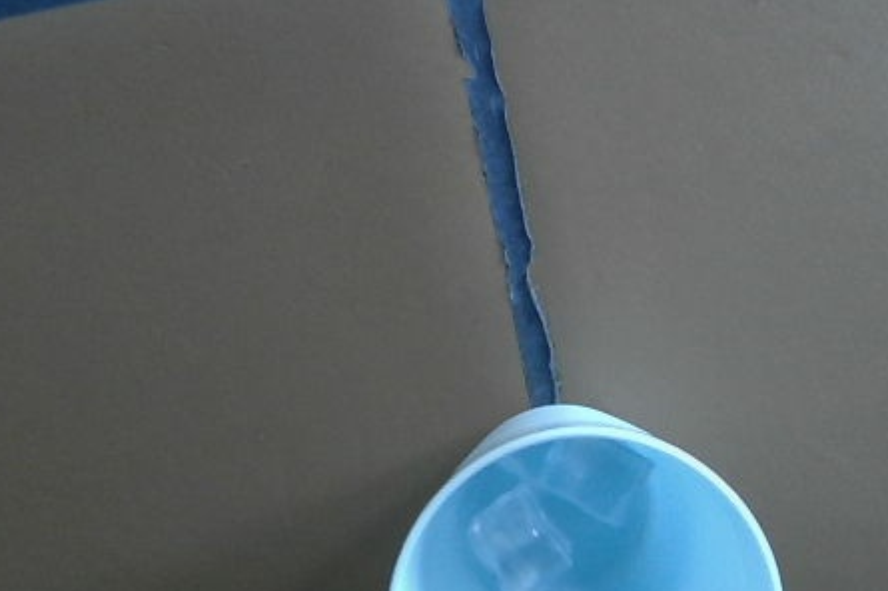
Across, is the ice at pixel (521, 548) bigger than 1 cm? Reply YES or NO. YES
